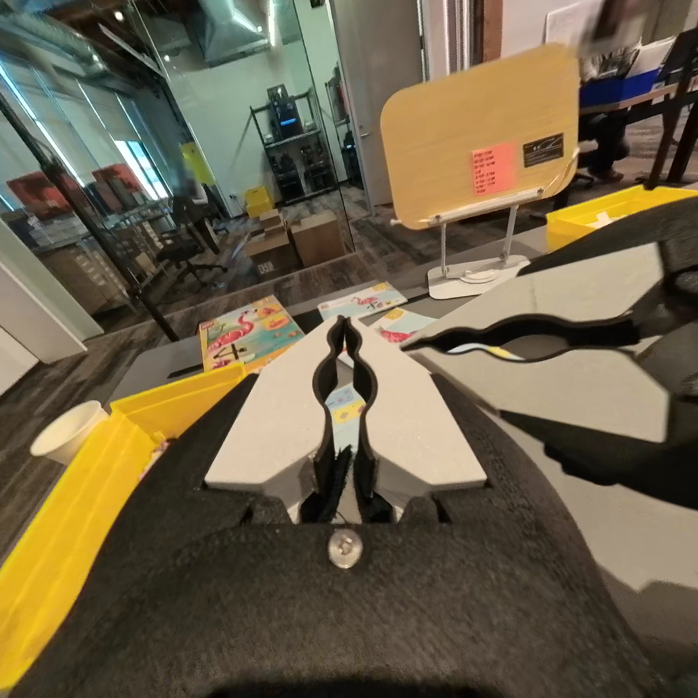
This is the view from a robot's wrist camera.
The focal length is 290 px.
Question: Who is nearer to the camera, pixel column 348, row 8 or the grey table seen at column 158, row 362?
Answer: grey table seen at column 158, row 362

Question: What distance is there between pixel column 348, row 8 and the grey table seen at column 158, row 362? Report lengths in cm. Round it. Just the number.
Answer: 432

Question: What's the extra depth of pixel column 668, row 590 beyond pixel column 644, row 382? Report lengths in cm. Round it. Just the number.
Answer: 15

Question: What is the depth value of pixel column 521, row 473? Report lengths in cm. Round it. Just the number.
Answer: 7

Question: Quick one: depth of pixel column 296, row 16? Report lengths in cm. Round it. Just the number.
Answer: 437

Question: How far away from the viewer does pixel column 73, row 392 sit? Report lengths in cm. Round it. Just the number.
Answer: 222

